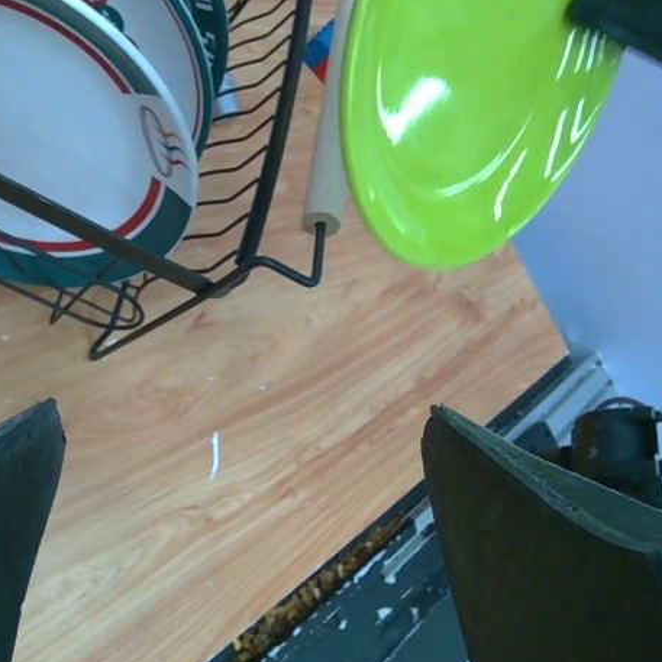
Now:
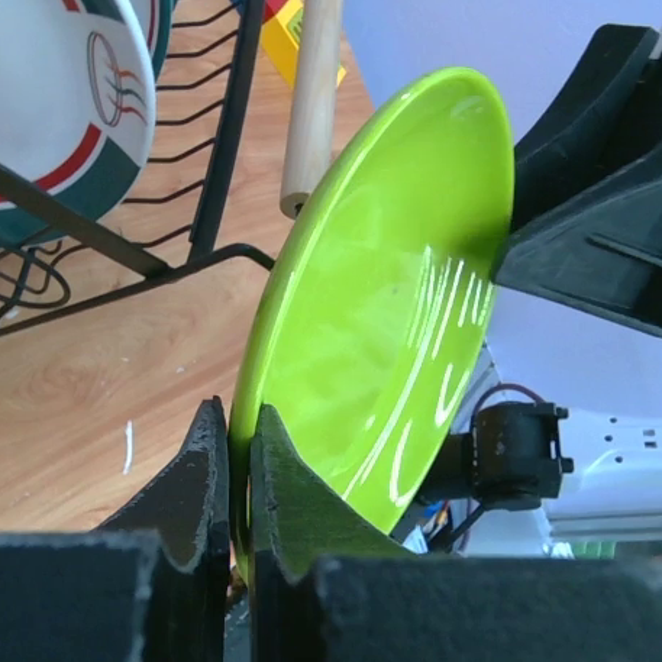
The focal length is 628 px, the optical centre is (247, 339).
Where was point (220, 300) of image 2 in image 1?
[301, 325]
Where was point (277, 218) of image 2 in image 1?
[355, 248]
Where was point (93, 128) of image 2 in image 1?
[155, 180]
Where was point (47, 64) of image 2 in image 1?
[114, 135]
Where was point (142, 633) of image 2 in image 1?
on the gripper
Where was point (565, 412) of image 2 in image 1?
out of view
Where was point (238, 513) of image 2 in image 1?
on the gripper
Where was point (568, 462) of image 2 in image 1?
out of view
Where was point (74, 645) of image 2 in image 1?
on the gripper
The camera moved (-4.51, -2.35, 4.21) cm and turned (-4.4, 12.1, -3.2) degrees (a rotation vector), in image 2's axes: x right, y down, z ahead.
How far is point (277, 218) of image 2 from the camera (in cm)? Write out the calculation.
Match in image 1: (355, 248)
Lens distortion: small
Corrected for the turn = (355, 248) rotated by (4.4, -12.1, 3.2) degrees = (228, 202)
Disparity in x = 228 − 277 = -49 px
Pixels from centre = 228 − 247 = -19 px
Depth = (focal length × move right − pixels from centre × move ahead) ÷ disparity = (628 × (-4.51) − (-19) × 4.21) ÷ (-49) = (-2832.28 − (-79.99)) ÷ (-49) = -2752.29 ÷ (-49) = 56.2 cm
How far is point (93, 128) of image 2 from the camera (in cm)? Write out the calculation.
Match in image 1: (155, 180)
Lens distortion: small
Corrected for the turn = (155, 180) rotated by (4.4, -12.1, 3.2) degrees = (20, 108)
Disparity in x = 20 − 93 = -73 px
Pixels from centre = 20 − 247 = -227 px
Depth = (focal length × move right − pixels from centre × move ahead) ÷ disparity = (628 × (-4.51) − (-227) × 4.21) ÷ (-73) = (-2832.28 − (-955.67)) ÷ (-73) = -1876.61 ÷ (-73) = 25.7 cm
